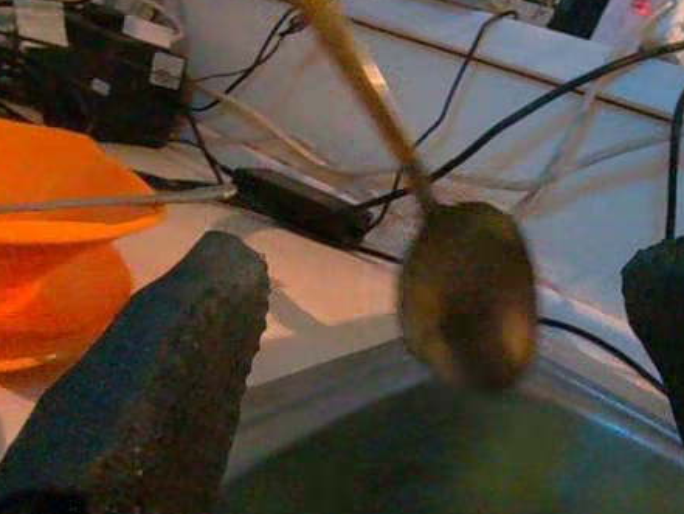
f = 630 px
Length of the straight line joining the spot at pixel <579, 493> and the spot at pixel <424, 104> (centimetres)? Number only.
34.0

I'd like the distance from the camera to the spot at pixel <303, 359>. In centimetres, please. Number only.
35.0

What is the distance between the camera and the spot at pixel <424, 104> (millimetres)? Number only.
555

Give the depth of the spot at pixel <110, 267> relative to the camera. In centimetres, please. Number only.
34.4

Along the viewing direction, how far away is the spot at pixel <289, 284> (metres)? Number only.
0.450

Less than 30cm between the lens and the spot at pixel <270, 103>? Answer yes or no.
No.

